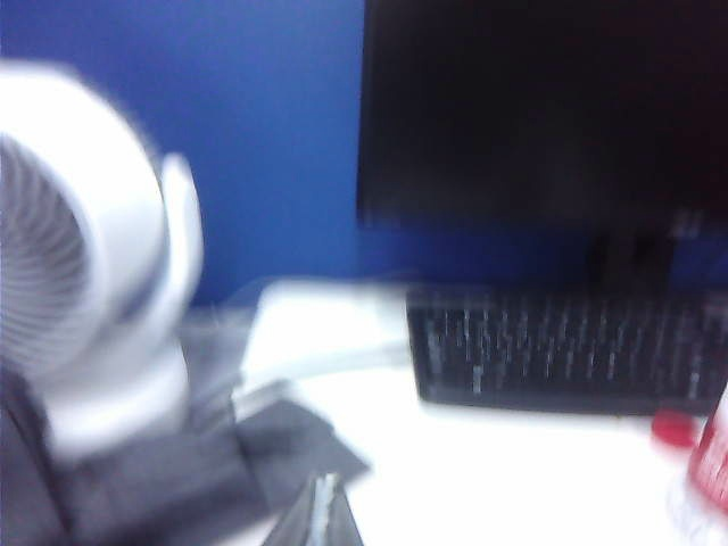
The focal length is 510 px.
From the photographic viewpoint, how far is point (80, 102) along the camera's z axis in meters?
0.356

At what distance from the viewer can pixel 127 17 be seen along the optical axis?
0.515 metres

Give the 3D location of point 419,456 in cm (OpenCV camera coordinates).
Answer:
(3.2, 13.0, 36.8)

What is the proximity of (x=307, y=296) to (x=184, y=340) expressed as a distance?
142 mm

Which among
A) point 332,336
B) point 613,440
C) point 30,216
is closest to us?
point 30,216

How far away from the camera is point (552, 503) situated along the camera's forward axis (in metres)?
0.339

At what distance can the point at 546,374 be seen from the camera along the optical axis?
437 millimetres

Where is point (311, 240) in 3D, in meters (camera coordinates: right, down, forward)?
(-0.074, -0.040, 0.606)

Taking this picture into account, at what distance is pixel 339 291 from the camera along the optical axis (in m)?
0.603

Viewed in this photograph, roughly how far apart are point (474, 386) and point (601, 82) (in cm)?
26.7

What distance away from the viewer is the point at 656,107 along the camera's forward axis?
0.431m

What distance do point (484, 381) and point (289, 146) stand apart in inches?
12.54

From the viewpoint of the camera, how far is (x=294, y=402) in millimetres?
399

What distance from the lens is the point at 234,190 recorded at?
576mm

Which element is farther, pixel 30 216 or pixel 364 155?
pixel 364 155

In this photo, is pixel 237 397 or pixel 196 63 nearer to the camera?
pixel 237 397

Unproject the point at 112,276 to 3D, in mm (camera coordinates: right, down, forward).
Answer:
(-175, 2, 347)

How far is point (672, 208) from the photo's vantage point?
0.471 meters

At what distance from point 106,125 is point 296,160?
8.92 inches

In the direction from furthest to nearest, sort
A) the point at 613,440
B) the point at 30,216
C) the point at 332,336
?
the point at 332,336, the point at 613,440, the point at 30,216

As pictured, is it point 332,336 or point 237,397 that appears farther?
point 332,336

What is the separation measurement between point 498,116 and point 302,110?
0.216m

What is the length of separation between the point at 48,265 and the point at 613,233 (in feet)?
1.648
